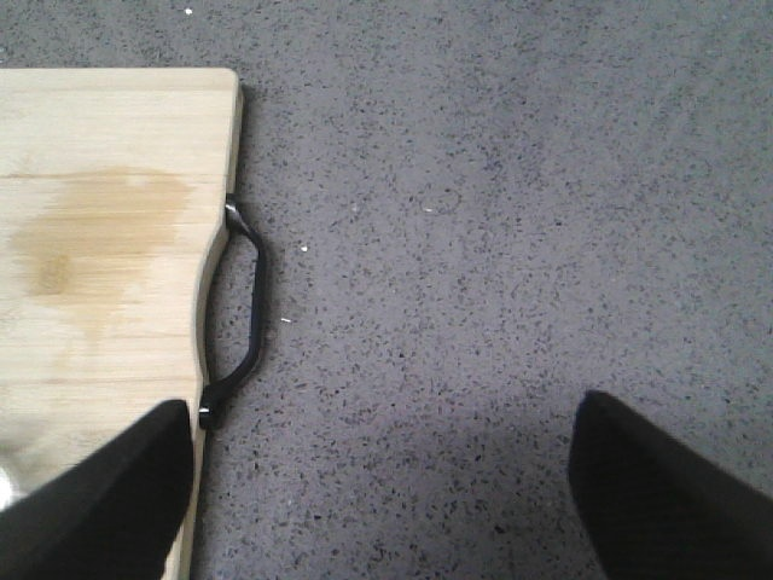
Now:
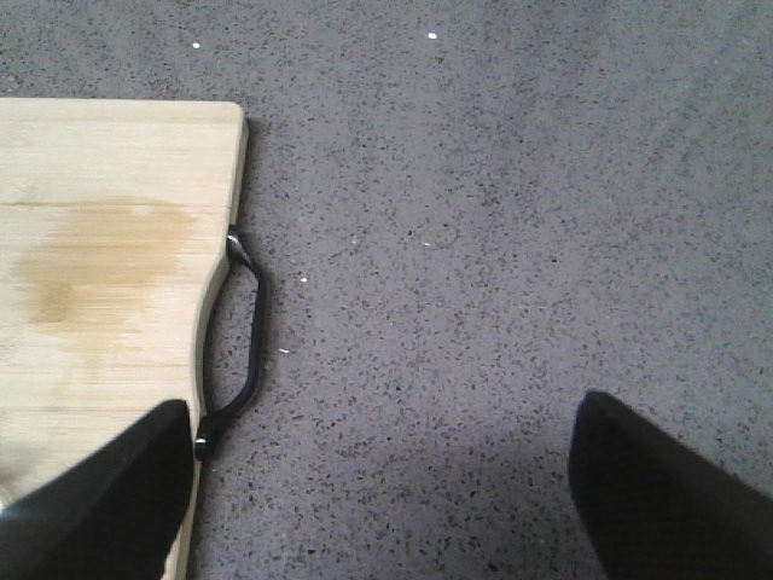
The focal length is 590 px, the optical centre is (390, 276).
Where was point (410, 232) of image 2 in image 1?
[411, 198]
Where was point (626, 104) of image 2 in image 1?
[631, 62]
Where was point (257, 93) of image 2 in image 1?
[252, 59]
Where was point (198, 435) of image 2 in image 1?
[201, 405]
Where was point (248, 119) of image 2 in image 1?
[243, 85]
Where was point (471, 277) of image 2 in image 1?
[474, 242]
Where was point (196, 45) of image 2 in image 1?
[188, 11]
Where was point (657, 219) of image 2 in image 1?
[664, 179]
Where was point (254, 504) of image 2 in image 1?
[259, 472]
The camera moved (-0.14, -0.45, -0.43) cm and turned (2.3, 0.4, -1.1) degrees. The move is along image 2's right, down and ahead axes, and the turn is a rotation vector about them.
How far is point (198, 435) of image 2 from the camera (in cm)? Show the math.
In image 1: (201, 405)
Lens distortion: small
Without the rotation = (201, 405) rotated by (-2.3, -0.4, 1.1) degrees = (192, 427)
Disparity in y = 427 - 435 = -8 px, too small to triangulate
Depth: about 24.4 cm
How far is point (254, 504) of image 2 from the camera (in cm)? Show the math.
In image 1: (259, 472)
Lens distortion: small
Without the rotation = (259, 472) rotated by (-2.3, -0.4, 1.1) degrees = (249, 496)
Disparity in y = 496 - 504 = -8 px, too small to triangulate
Depth: about 24.6 cm
